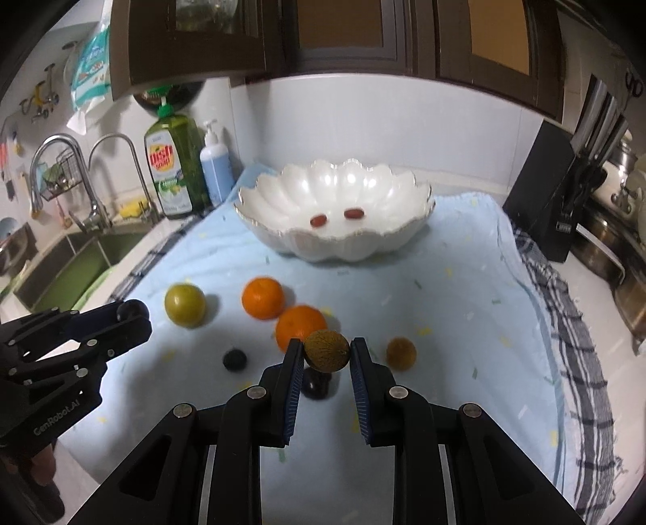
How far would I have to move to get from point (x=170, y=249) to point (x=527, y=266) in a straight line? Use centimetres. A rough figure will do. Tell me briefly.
My estimate is 58 cm.
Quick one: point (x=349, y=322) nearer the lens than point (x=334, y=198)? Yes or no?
yes
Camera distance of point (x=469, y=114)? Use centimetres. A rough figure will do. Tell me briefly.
I'd estimate 34 cm.
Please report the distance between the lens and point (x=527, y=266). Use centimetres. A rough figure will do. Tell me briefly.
Depth: 30 cm.
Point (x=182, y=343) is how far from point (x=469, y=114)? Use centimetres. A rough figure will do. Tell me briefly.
roughly 58 cm
